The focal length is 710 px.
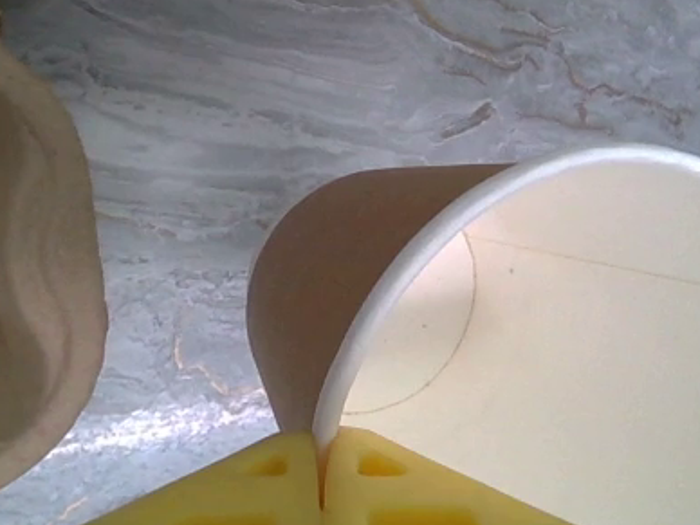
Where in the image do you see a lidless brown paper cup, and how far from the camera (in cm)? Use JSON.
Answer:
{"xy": [587, 368], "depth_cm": 15.3}

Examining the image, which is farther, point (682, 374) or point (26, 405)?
point (26, 405)

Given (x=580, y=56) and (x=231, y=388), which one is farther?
(x=580, y=56)

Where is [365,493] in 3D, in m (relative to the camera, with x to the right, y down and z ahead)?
(0.001, 0.024, 0.075)

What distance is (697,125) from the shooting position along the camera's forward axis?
30.6 centimetres

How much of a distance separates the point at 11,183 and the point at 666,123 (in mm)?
257

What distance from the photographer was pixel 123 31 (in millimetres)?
201

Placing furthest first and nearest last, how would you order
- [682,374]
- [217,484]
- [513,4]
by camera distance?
[513,4] → [682,374] → [217,484]

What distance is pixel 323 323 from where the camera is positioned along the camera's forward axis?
97 millimetres

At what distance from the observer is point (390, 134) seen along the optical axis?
244mm

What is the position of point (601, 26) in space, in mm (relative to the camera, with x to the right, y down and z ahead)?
(99, -93, 276)

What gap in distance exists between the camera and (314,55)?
22.8 centimetres

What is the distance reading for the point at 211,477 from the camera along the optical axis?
78 millimetres

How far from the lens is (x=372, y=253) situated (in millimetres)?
94

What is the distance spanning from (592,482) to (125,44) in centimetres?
16.7

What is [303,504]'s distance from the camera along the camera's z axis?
7.2cm

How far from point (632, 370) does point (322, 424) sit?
83 mm

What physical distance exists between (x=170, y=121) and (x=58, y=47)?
0.038 meters
